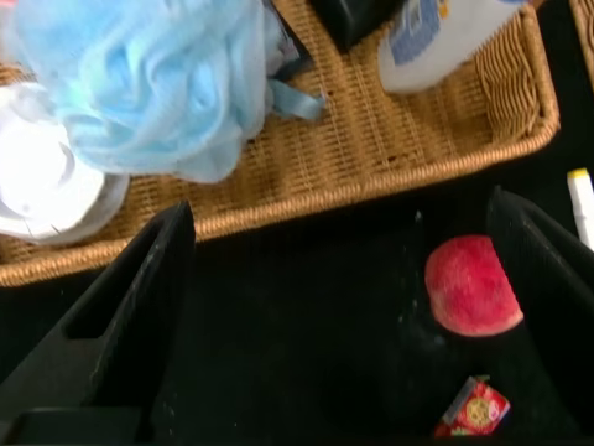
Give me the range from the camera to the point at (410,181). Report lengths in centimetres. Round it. 24 centimetres
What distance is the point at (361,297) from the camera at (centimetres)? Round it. 30 centimetres
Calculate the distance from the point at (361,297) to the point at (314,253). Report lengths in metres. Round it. 0.05 metres
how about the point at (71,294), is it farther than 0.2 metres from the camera yes
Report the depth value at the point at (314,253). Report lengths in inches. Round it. 12 inches
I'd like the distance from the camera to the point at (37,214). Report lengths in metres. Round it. 0.25 metres
